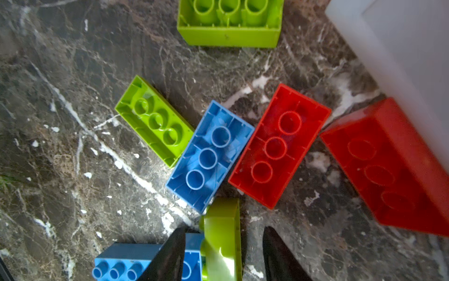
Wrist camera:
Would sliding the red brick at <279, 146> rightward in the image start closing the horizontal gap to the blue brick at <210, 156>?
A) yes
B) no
B
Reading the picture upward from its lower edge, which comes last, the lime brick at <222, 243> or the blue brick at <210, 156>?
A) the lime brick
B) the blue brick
B
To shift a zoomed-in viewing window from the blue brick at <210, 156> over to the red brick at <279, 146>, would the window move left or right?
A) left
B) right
B
